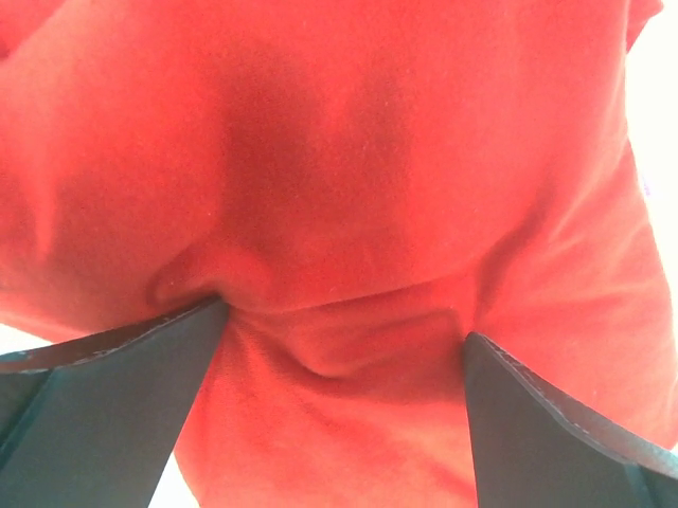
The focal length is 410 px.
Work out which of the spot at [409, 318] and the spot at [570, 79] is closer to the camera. spot at [570, 79]
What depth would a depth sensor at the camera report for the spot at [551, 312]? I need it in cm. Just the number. 13.7
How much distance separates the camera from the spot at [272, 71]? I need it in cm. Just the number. 10.6
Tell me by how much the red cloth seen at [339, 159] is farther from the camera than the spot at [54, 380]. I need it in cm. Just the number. 4.3
